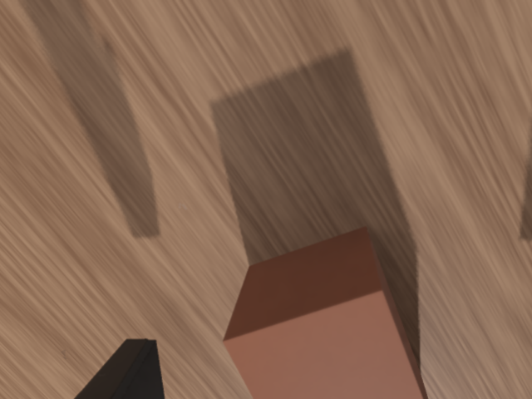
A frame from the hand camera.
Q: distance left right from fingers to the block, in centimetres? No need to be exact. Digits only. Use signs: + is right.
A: -1
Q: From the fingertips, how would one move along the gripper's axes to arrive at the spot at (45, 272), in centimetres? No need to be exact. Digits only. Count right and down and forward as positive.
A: (-10, -1, +3)
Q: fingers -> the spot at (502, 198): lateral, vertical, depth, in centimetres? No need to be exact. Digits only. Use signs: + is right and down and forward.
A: (+4, -4, +3)
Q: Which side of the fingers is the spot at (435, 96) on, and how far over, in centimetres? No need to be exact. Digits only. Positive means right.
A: +2
